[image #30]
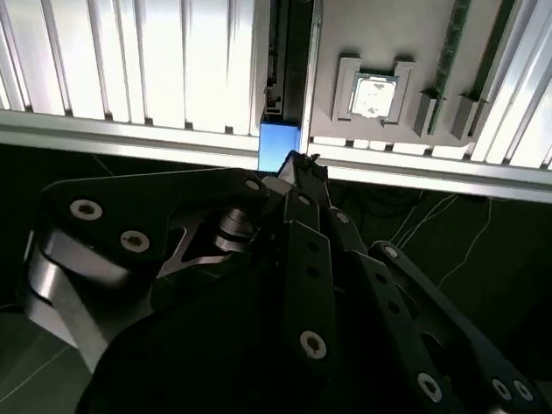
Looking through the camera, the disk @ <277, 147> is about 17.6 centimeters away.
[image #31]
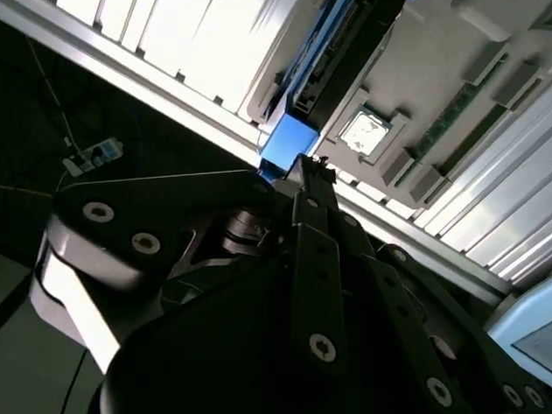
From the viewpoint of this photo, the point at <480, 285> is 41.7 centimeters away.
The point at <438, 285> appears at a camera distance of 11.3 centimeters.
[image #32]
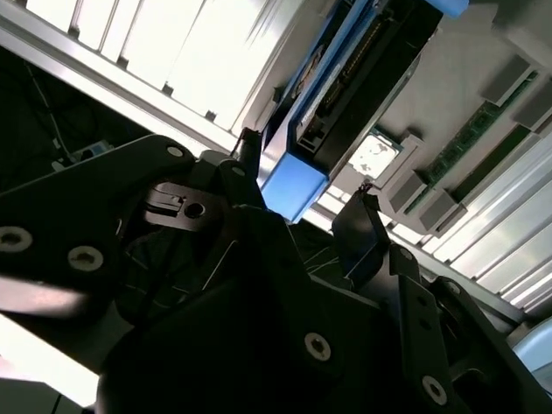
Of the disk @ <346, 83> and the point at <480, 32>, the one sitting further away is the point at <480, 32>.
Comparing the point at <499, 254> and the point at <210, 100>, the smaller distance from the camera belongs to the point at <210, 100>.
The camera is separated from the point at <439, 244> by 34.3 centimeters.
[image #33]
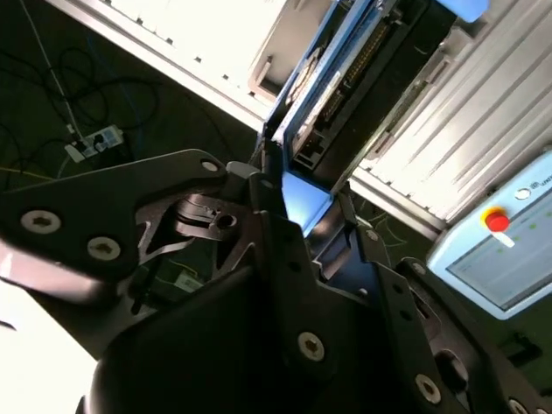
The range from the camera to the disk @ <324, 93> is 12.6 centimeters.
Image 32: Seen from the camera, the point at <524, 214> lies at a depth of 32.2 centimeters.
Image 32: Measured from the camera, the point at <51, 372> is 6.1 centimeters away.
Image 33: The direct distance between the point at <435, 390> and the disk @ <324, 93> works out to 9.8 centimeters.
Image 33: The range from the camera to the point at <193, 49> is 42.0 centimeters.
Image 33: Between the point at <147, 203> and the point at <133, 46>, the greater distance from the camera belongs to the point at <133, 46>.
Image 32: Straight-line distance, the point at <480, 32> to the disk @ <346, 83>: 18.7 centimeters.
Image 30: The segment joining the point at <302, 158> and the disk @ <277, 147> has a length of 2.4 centimeters.
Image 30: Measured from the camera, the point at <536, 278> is 151.4 centimeters away.
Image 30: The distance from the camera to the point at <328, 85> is 30.2 centimeters.
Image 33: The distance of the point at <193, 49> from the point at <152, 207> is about 39.1 centimeters.
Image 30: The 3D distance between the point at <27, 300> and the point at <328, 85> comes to 27.6 centimeters.
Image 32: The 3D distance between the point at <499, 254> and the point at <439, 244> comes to 6.3 centimeters.
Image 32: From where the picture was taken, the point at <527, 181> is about 30.5 centimeters away.
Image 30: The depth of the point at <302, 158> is 15.6 centimeters.
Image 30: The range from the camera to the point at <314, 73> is 16.5 centimeters.
